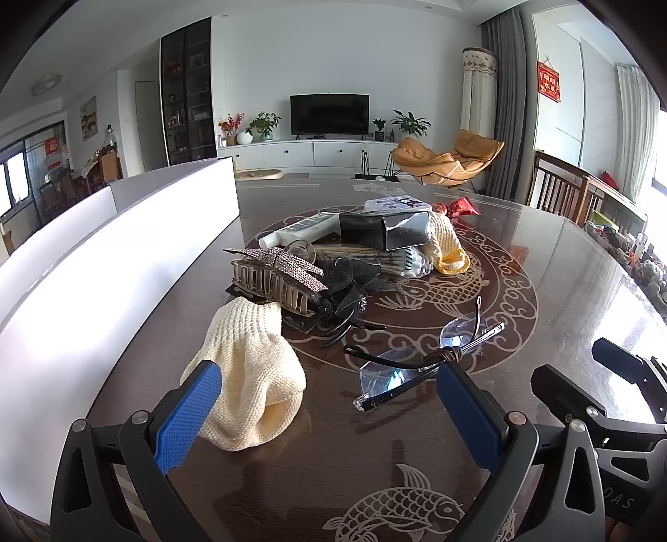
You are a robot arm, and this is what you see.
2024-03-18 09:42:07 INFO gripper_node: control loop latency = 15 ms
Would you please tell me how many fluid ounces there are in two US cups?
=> There are 16 US fluid ounces in two US cups.
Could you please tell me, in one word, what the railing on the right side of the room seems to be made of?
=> Wood
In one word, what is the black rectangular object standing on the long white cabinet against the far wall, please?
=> Television
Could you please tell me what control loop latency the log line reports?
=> 15 ms
Measure the straight-line distance from the white container at (125, 259) to the black box at (384, 232). Report lengths in inches.
=> 9.5
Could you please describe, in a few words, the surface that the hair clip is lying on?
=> A shiny dark brown table
